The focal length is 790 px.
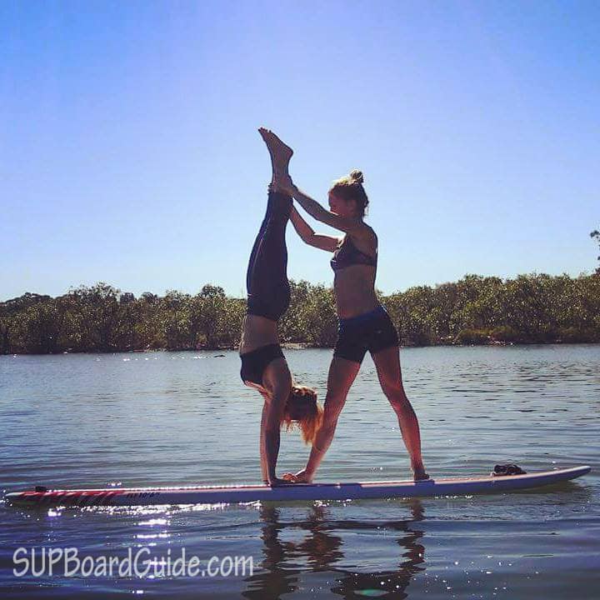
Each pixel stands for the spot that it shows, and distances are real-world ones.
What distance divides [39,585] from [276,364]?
291 cm

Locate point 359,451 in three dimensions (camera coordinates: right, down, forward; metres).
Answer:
(0.79, 2.01, 10.54)

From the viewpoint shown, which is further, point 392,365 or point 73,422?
point 73,422

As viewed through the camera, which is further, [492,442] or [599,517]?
[492,442]

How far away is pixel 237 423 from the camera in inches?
598

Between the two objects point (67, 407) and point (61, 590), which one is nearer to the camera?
point (61, 590)

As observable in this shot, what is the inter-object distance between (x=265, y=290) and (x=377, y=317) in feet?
3.40

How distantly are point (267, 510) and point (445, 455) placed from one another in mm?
3724

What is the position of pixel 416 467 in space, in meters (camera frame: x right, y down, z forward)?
(1.06, 1.53, 7.25)

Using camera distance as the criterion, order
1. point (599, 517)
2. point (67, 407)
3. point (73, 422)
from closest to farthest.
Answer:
point (599, 517) < point (73, 422) < point (67, 407)

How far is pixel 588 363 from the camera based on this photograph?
42.4 meters

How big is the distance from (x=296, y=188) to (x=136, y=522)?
10.3ft

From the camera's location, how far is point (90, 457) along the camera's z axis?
1060 centimetres

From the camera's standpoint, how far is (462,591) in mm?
4457

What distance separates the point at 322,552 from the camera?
212 inches

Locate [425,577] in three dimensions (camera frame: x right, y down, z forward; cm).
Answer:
(75, 165, 473)

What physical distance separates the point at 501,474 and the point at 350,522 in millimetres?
1923

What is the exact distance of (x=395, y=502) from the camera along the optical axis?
22.7ft

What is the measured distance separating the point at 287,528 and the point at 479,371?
34344 millimetres

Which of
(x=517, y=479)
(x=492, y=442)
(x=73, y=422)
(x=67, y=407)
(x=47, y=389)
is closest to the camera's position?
(x=517, y=479)

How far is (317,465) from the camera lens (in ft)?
23.9

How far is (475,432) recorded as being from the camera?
1249cm

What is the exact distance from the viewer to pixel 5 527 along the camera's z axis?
6219mm
